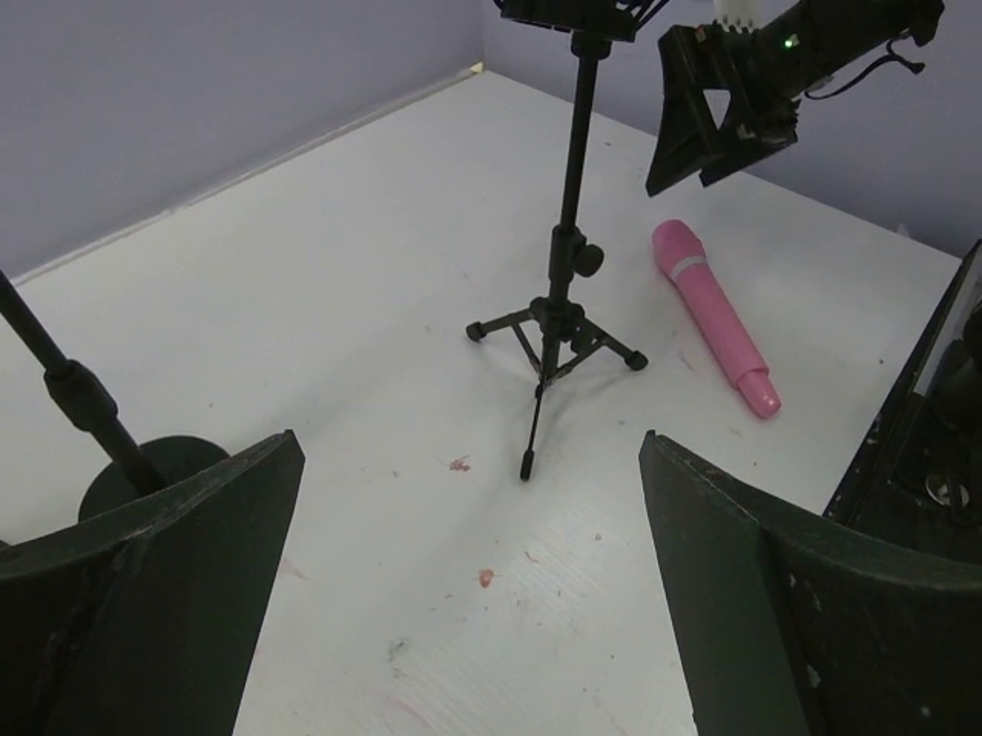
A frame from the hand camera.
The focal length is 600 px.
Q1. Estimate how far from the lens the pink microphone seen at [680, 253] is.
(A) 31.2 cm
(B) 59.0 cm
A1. (B) 59.0 cm

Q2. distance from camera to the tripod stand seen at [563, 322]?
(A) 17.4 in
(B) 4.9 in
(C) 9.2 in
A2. (A) 17.4 in

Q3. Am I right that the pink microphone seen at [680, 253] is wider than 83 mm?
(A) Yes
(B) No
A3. (B) No

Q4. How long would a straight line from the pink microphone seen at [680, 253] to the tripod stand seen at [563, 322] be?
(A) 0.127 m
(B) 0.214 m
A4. (B) 0.214 m

